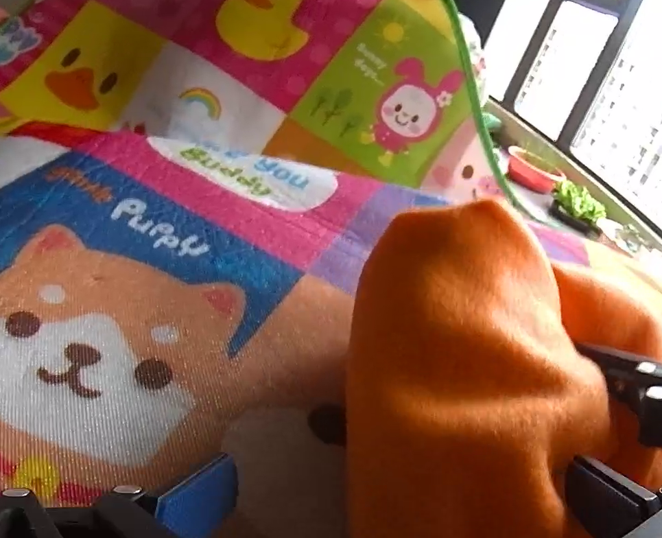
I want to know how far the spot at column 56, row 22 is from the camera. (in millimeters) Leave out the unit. 592
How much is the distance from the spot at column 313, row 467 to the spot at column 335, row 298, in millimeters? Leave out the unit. 110
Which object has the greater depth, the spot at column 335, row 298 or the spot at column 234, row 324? spot at column 335, row 298
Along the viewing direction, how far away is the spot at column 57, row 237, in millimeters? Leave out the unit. 241
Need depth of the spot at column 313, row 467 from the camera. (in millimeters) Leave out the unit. 185
